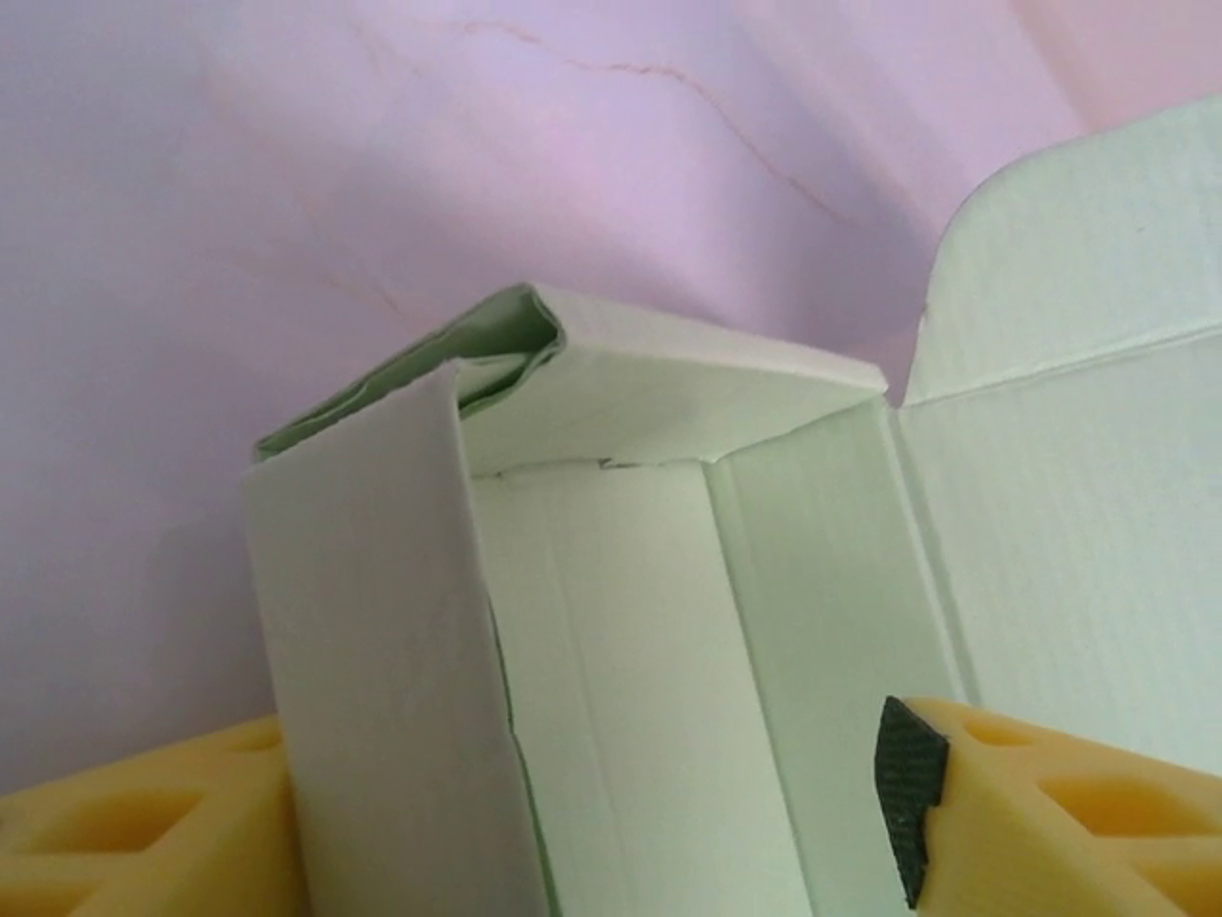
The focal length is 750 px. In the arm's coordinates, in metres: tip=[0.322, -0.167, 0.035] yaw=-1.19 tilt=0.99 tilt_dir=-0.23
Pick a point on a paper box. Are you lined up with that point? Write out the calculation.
Paper box: pixel (604, 568)
Spot straight below the gripper: (545, 733)
Offset right in the image ≈ 0.011 m
Offset up in the image ≈ 0.025 m
Image right, in the arm's axes = (cos(yaw), sin(yaw)) = (cos(-1.19), sin(-1.19)) = (0.372, -0.928)
Image up, in the arm's axes = (-sin(yaw), cos(yaw)) = (0.928, 0.372)
Move = offset right × image right + offset up × image up = 0.011 × (0.372, -0.928) + 0.025 × (0.928, 0.372) = (0.027, -0.001) m
Goal = tip + move = (0.322, -0.167) + (0.027, -0.001) = (0.349, -0.168) m
Distance to move = √(0.027² + (-0.001)²) = 0.027 m
Lined up (within 0.02 m)? 0.027 ≥ 0.02, so no
